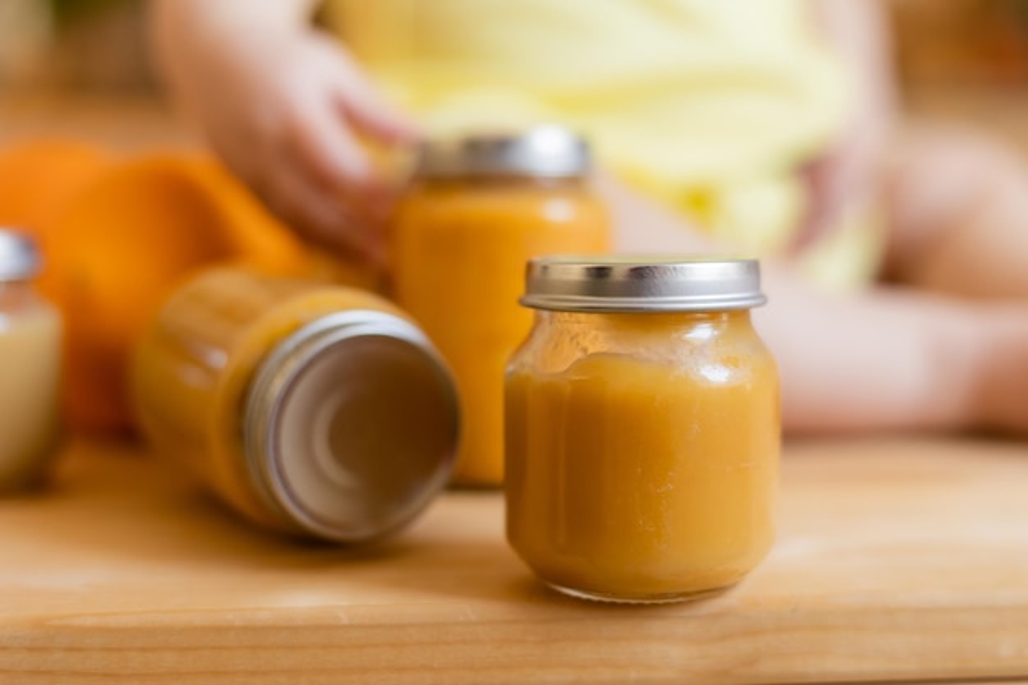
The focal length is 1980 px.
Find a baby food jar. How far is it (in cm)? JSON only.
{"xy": [490, 258], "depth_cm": 57.0}
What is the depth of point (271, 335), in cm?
51.7
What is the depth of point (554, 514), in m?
0.47
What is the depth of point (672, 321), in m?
0.46
